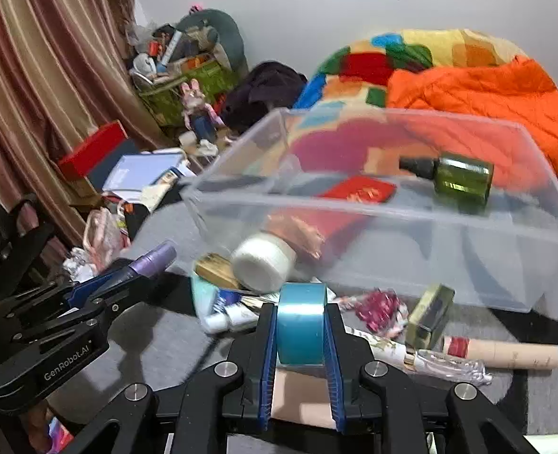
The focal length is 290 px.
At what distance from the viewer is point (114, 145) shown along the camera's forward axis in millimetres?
1003

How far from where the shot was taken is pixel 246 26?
155.6 cm

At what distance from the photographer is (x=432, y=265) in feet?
0.502

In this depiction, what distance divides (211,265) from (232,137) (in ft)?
3.142

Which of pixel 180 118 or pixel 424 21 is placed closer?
pixel 424 21

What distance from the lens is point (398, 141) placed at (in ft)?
0.862

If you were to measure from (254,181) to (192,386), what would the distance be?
224 millimetres

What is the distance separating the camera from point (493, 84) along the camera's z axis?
0.426 metres

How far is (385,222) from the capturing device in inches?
5.79

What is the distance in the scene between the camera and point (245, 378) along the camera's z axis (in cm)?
7.5

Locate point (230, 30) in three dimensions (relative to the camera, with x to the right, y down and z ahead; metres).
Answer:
(-0.322, -1.240, 1.535)

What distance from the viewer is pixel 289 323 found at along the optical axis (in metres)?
0.110

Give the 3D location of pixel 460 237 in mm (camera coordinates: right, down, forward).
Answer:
(93, 5, 131)

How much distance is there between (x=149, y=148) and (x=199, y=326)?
6.126ft

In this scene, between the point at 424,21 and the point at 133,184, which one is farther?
the point at 424,21

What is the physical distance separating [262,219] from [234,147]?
89 millimetres

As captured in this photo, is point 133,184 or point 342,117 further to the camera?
point 133,184

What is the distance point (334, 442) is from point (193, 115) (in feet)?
4.003

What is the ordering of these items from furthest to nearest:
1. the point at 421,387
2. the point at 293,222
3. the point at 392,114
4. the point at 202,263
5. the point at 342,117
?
the point at 342,117, the point at 392,114, the point at 202,263, the point at 293,222, the point at 421,387

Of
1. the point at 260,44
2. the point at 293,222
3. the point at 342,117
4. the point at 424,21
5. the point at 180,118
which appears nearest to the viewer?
the point at 293,222

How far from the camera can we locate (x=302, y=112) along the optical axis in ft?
0.949

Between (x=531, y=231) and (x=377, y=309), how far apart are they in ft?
0.345

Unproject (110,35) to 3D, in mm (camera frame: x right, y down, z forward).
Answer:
(-1172, -1322, 1442)
